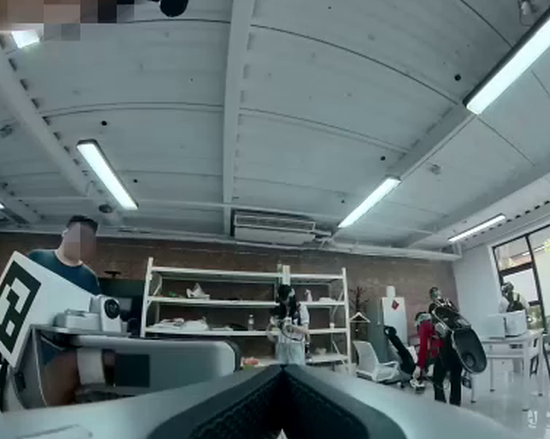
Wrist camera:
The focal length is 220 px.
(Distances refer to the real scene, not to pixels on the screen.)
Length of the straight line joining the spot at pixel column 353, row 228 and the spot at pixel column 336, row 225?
approx. 0.473 metres
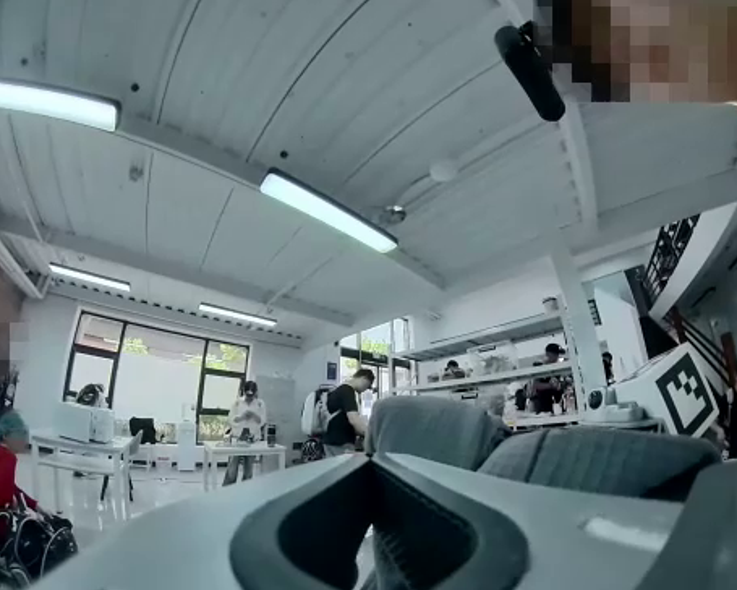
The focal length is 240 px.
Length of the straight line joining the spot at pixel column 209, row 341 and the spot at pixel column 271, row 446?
approx. 3.266 metres
